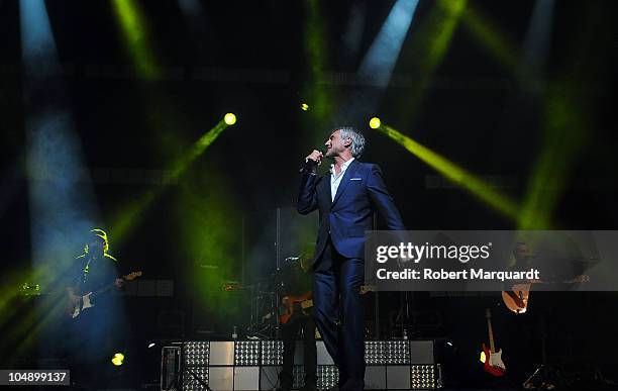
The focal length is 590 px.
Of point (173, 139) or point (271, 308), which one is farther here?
point (173, 139)

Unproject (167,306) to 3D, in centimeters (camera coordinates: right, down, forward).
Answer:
(-213, 167, 892)

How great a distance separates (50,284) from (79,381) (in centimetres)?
230

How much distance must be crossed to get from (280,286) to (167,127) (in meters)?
3.94

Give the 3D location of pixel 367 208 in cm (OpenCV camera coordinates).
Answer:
(36, 8, 373)

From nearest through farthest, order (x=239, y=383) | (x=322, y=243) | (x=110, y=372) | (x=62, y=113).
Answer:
(x=322, y=243) < (x=239, y=383) < (x=110, y=372) < (x=62, y=113)

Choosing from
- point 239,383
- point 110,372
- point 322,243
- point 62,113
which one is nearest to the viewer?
point 322,243

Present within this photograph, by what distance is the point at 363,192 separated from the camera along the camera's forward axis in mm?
3697

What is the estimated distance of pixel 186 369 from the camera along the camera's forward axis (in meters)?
5.23

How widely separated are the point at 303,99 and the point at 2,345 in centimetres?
523

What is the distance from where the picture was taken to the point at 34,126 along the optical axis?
28.9ft

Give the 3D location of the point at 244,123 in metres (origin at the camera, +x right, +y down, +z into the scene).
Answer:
(-1.02, -1.14, 9.44)

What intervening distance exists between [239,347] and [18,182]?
5617 mm

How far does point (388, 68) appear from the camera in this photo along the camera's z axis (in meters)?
8.96

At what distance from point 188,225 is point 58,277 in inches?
81.3

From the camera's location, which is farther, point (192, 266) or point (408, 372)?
point (192, 266)

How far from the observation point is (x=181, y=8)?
8.16 metres

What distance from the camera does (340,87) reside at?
9.13 meters

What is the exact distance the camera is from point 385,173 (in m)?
9.85

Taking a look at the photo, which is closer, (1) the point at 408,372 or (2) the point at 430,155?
(1) the point at 408,372

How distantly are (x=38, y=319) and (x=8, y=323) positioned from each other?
587 millimetres

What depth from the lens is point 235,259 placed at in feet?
31.7

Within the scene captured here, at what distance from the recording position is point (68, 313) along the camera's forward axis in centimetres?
695
